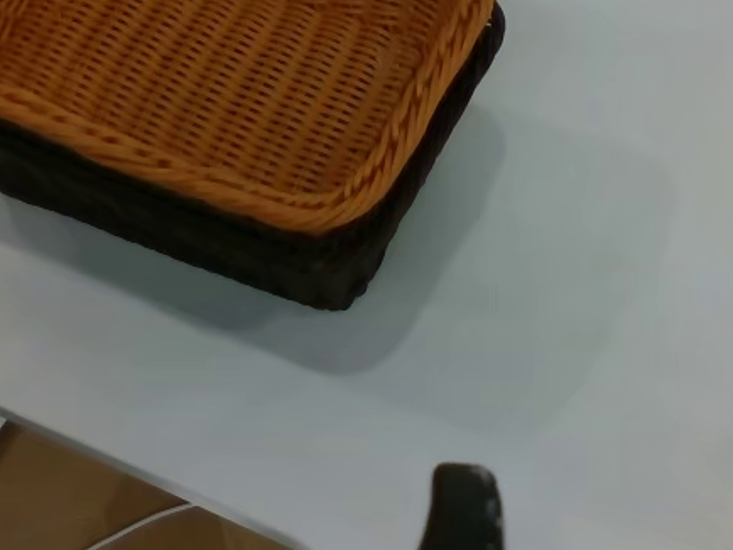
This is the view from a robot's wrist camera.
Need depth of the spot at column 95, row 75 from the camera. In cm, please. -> 57.5 cm.
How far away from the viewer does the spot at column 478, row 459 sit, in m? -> 0.494 m.
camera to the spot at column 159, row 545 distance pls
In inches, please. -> 46.4 in.
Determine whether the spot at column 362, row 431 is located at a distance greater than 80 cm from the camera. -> No.
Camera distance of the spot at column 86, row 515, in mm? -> 1201 mm.
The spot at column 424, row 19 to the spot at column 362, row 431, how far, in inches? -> 8.7 in.
